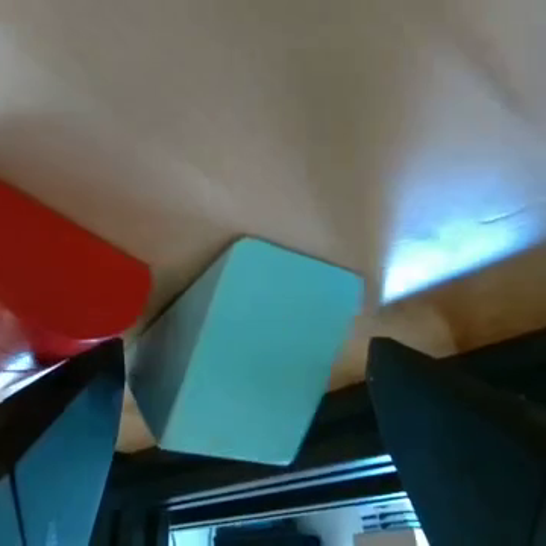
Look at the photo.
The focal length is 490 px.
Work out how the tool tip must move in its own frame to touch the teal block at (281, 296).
right by 3 mm, up by 20 mm and back by 14 mm
